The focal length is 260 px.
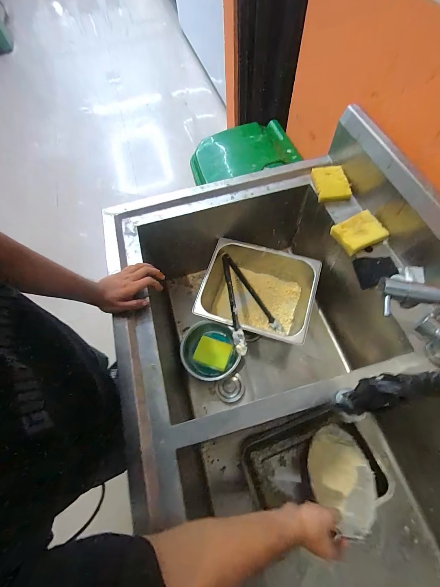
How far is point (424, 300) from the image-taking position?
1.157 ft

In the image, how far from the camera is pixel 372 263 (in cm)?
63.1

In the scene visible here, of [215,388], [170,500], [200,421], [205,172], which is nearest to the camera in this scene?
[170,500]

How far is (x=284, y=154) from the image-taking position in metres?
0.979

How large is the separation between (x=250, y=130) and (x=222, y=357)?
2.744 feet

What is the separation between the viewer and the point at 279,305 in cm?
91.6

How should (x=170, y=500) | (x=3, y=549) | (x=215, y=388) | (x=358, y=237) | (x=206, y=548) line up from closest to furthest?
1. (x=3, y=549)
2. (x=206, y=548)
3. (x=170, y=500)
4. (x=358, y=237)
5. (x=215, y=388)

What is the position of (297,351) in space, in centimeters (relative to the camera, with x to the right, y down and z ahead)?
(25.9, 19.5, 88.6)

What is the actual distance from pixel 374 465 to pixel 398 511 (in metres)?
0.183

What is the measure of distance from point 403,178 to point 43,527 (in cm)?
84.2

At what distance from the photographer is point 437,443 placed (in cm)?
65.4

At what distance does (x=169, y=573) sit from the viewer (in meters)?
0.309

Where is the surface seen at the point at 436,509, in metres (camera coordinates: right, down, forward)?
(0.527, 0.524, 0.642)

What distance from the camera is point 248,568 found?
353mm

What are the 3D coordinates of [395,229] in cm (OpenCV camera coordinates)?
(41.1, -15.1, 62.0)

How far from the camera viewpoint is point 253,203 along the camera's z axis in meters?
0.768

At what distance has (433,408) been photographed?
652 mm

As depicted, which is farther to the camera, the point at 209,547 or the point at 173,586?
the point at 209,547

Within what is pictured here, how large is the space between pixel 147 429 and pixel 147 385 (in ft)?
0.252

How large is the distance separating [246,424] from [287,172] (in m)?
0.677

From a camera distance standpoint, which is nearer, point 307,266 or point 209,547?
point 209,547

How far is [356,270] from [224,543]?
1.939 ft

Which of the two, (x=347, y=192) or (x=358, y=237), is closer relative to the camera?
(x=358, y=237)
